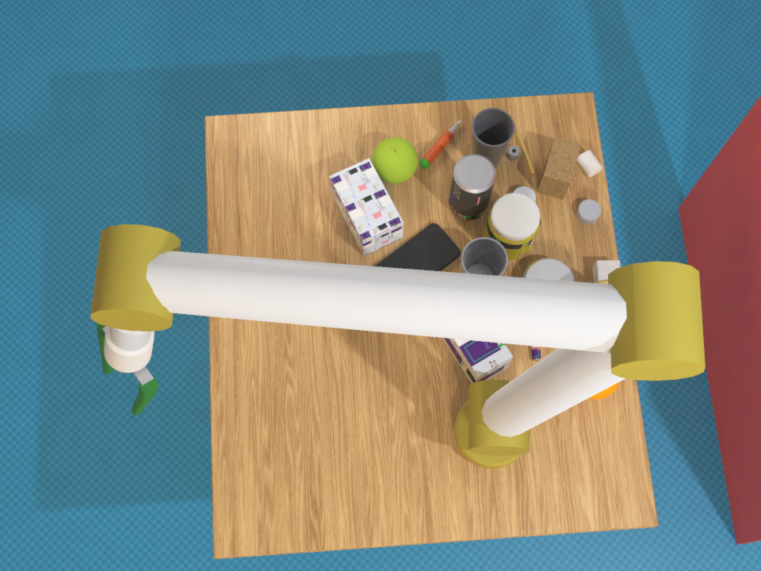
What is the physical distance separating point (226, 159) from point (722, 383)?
114.1cm

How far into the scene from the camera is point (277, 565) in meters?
2.10

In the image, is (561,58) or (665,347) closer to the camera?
(665,347)

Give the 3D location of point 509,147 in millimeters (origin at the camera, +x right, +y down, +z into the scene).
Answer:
(216, -232, 1710)

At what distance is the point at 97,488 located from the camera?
2150 mm

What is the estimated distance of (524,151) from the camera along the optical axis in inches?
67.69

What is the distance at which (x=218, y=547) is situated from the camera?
1526 mm

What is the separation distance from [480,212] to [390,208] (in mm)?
154

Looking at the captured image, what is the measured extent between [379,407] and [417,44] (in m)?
1.18

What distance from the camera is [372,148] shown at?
5.672ft

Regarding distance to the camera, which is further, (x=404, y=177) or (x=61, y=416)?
(x=61, y=416)

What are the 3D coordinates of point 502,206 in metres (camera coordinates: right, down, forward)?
(0.190, -0.122, 1.580)

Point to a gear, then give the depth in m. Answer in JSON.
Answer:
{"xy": [513, 153], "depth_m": 1.707}

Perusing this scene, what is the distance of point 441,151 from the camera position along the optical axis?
1.72 metres

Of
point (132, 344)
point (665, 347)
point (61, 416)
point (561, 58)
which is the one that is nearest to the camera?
point (665, 347)

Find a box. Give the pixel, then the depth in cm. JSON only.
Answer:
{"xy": [366, 206], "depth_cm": 162.0}

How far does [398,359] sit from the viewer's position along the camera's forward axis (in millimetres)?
1615

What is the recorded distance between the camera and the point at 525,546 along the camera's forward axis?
6.939 feet

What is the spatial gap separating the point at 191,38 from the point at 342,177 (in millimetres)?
1031
